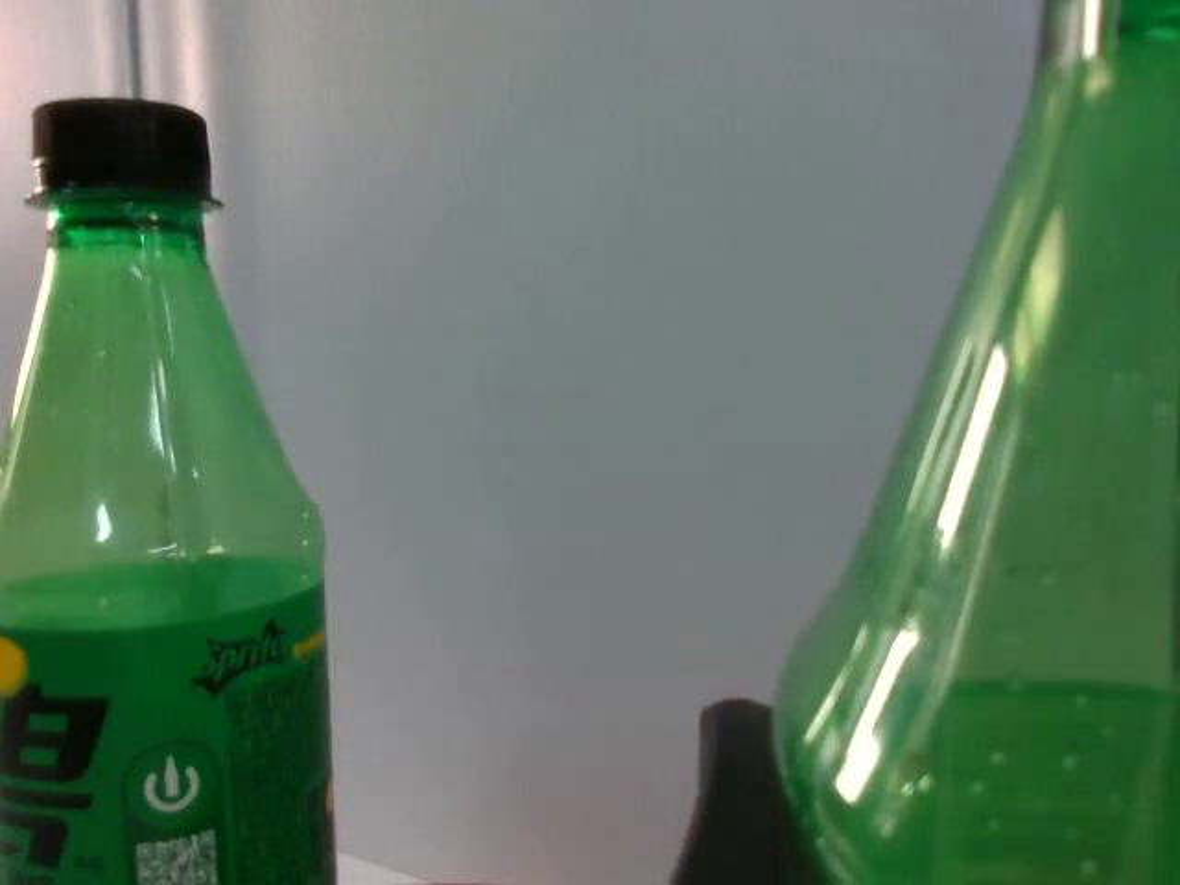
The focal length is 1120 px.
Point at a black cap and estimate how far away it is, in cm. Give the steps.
Pixel: (93, 142)
Edge pixels: (122, 188), (123, 97)
Span in pixels = √((123 − 122)² + (188 − 97)²) = 91 px
True span ≈ 1.5 cm
Distance = focal length × true span ÷ span in pixels = 1120 × 1.5 ÷ 91 = 18.5 cm
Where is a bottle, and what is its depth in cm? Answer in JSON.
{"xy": [166, 755], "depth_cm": 18.1}
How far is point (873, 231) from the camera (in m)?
0.301
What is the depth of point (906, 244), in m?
0.297
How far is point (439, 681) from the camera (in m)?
0.415
